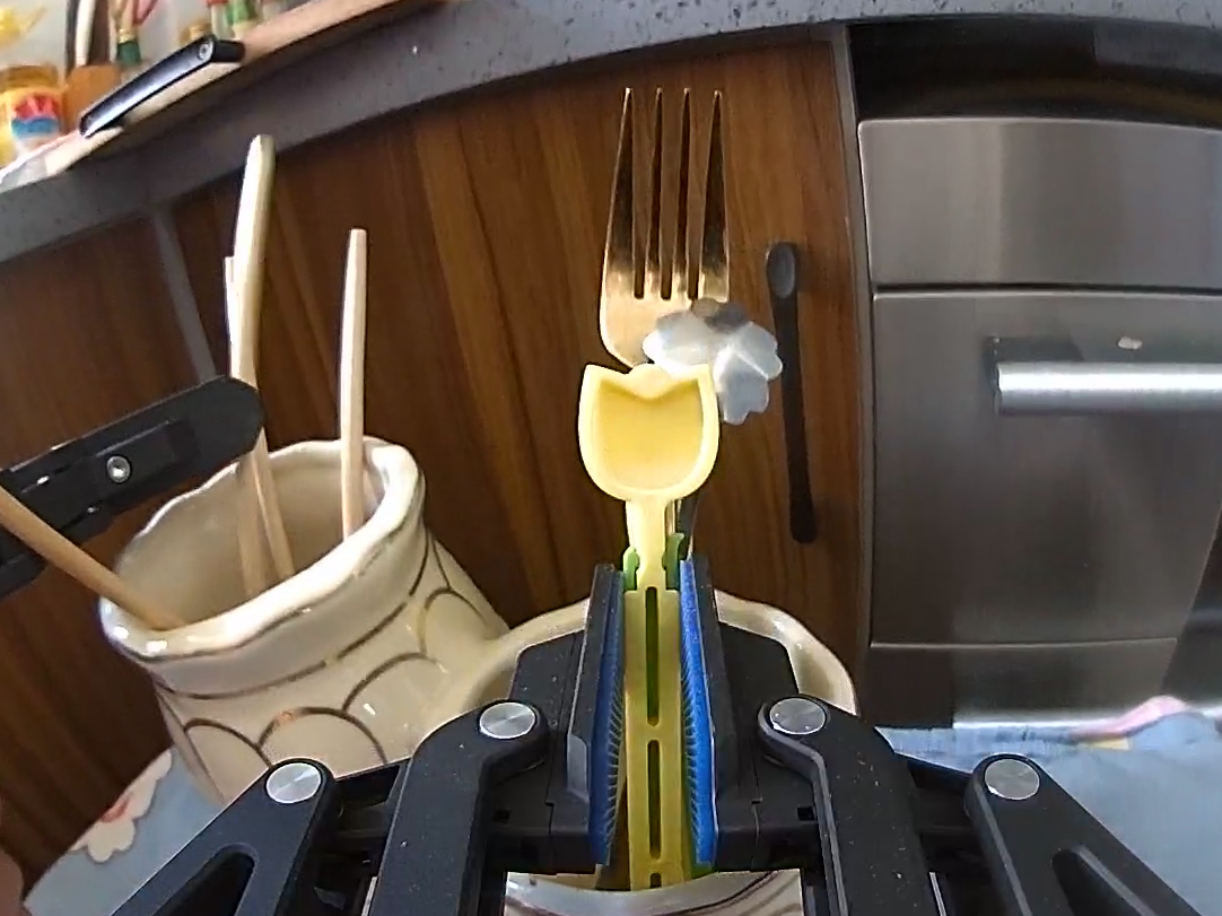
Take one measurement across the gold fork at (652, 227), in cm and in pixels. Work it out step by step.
Real size ≈ 2.5 cm
Opposite edges: (608, 226), (725, 230)
Apparent size = √((725 − 608)² + (230 − 226)²) = 117 px
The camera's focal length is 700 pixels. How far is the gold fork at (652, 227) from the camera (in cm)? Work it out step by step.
Depth = focal length × real size / apparent size = 700 × 2.5 / 117 = 15.0 cm
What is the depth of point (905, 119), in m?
0.264
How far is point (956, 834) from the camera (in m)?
0.063
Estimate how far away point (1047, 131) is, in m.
0.244
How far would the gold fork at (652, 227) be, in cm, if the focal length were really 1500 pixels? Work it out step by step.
Depth = focal length × real size / apparent size = 1500 × 2.5 / 117 = 32.1 cm
